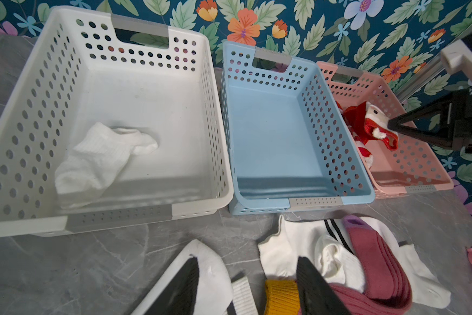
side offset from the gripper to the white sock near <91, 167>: left: 0.185 m
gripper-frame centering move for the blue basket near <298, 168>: right: 0.092 m; down: 0.080 m
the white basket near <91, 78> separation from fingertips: 0.386 m
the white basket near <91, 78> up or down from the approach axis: up
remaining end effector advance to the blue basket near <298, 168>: 0.248 m
